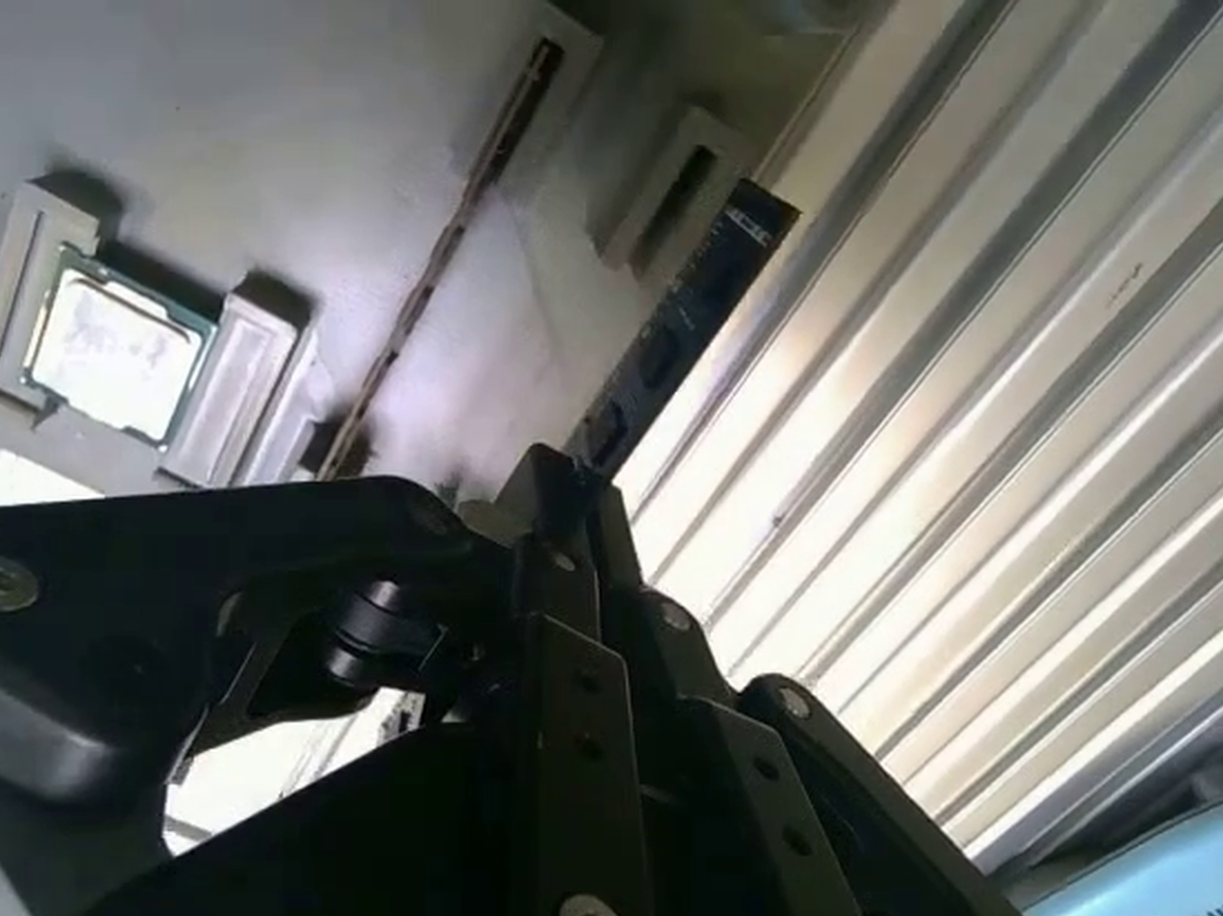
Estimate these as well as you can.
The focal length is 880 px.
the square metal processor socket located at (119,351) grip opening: 3.6cm
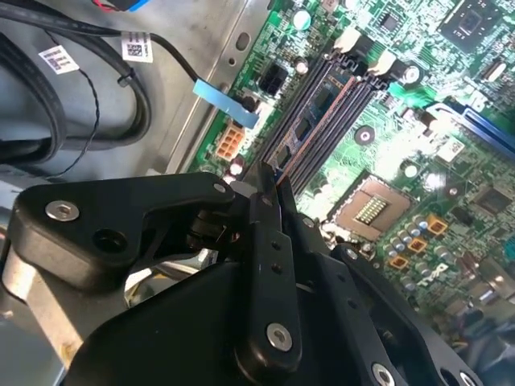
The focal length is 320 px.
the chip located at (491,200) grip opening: 1.4cm
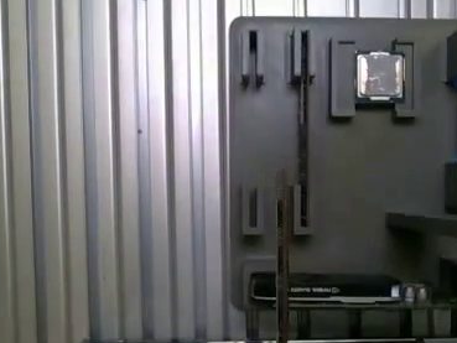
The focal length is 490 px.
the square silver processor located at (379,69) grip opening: 3.3cm
